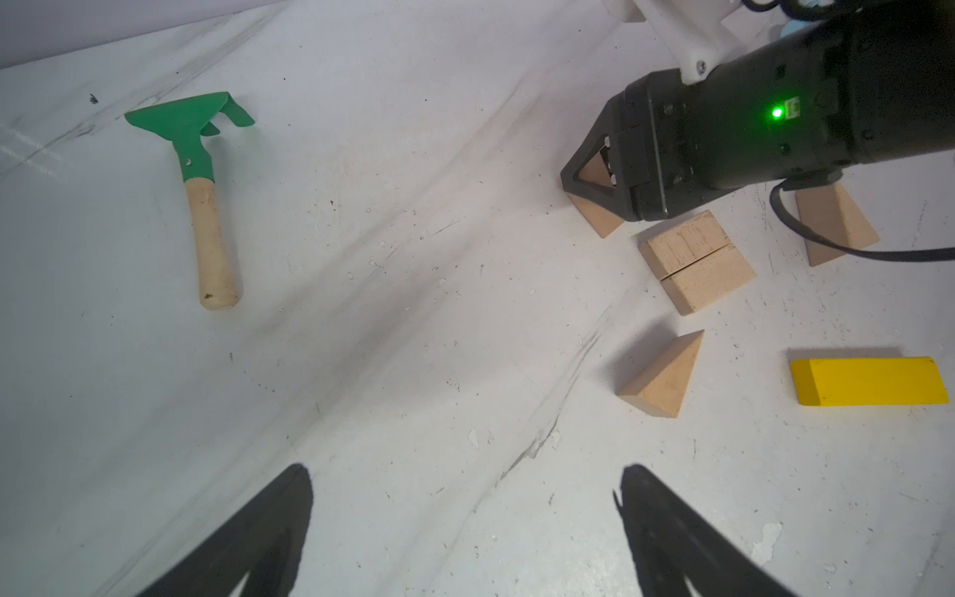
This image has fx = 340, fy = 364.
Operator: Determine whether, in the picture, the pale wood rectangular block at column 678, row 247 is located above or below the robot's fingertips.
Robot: The pale wood rectangular block at column 678, row 247 appears above the robot's fingertips in the picture.
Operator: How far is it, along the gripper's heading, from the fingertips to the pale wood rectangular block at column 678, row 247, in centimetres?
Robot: Projected onto the approach axis, the distance from the fingertips to the pale wood rectangular block at column 678, row 247 comes to 17.7 centimetres.
